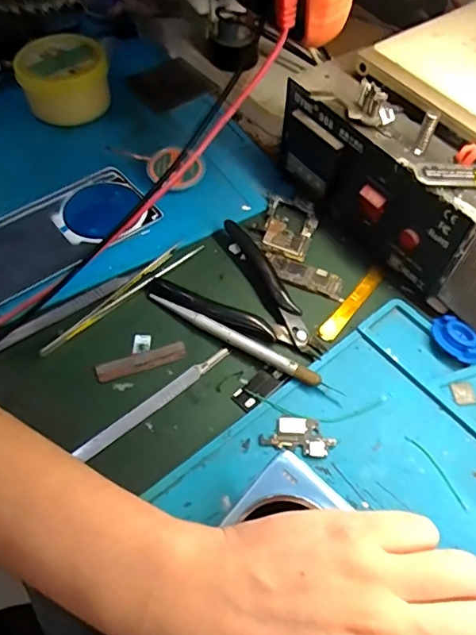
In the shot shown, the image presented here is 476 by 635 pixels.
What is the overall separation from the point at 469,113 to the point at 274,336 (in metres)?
0.174

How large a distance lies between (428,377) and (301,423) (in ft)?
0.283

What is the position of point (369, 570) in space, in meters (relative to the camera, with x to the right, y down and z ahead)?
(0.053, 0.102, 0.202)

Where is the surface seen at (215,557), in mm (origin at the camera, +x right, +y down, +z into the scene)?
(-10, 101, 212)

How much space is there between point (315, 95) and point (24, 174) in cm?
27.1

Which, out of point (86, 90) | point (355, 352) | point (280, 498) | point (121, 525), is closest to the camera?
point (121, 525)

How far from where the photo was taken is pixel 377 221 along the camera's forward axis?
0.340 m

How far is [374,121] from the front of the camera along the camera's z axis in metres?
0.316

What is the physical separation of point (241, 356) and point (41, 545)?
0.161 meters

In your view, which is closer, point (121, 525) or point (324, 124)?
point (121, 525)

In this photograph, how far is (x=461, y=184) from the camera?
289 millimetres

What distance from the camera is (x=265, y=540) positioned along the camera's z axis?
215mm

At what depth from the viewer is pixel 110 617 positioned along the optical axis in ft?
0.648

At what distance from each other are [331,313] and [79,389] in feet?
0.560

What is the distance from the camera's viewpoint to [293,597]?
0.197m

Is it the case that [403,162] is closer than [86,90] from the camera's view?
Yes

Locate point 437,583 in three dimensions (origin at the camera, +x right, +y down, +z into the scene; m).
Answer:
(0.080, 0.106, 0.200)

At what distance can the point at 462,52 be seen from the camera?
13.18 inches

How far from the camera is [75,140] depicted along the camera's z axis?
0.440 m

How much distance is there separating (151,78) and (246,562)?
16.19 inches

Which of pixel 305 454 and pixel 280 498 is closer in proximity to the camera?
pixel 280 498

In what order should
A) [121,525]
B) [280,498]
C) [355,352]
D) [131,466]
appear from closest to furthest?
1. [121,525]
2. [280,498]
3. [131,466]
4. [355,352]

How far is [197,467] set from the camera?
283mm
